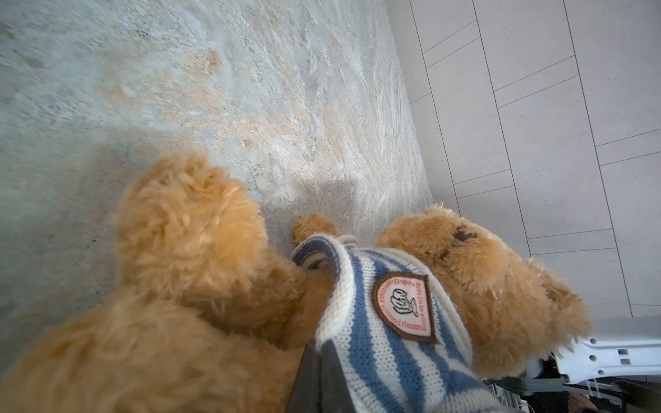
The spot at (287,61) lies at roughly 9.8 in from the camera.
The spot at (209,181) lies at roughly 3.6 in from the camera.
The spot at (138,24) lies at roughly 5.7 in from the camera.
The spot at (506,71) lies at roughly 20.8 in from the camera.
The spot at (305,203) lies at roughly 9.1 in from the camera.
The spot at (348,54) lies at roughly 14.4 in from the camera.
